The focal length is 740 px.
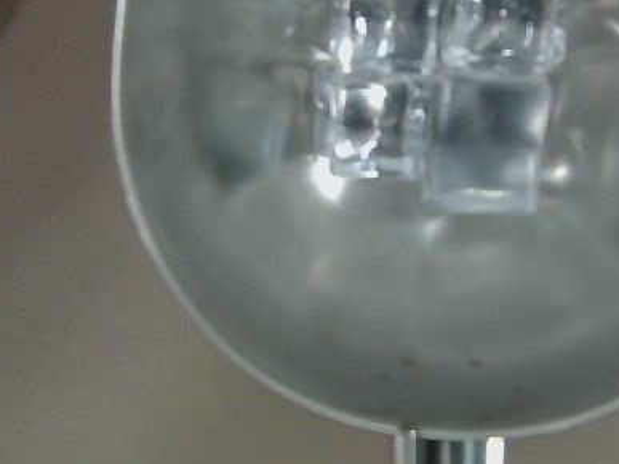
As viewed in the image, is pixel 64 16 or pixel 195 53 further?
pixel 64 16

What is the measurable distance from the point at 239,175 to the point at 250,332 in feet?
0.08

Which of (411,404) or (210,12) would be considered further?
(210,12)

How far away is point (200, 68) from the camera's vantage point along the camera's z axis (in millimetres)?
110

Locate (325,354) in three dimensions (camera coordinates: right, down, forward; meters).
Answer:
(0.002, 0.016, 0.098)

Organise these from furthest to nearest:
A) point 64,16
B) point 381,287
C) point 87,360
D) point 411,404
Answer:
point 87,360
point 64,16
point 381,287
point 411,404

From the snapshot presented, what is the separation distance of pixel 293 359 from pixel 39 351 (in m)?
0.33

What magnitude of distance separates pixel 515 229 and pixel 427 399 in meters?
0.04

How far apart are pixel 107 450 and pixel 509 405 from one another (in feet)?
1.28

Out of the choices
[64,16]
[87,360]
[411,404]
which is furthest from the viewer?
[87,360]

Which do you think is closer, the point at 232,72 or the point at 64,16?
the point at 232,72

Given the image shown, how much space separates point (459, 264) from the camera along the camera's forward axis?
109mm

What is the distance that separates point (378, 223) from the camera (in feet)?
0.37

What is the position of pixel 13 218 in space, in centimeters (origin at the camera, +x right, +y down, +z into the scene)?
(-13.6, -0.7, 35.4)

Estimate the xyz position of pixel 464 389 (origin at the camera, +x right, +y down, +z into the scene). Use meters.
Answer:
(0.019, 0.019, 0.090)

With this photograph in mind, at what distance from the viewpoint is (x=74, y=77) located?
314 millimetres

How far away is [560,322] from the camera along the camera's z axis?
0.333ft

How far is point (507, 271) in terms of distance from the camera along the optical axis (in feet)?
0.35

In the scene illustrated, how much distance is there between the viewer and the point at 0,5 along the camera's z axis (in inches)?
11.76

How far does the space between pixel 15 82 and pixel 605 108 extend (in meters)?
0.27

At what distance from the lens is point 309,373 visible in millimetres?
94

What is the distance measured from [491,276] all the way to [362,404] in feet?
0.10

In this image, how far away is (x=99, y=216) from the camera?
352mm
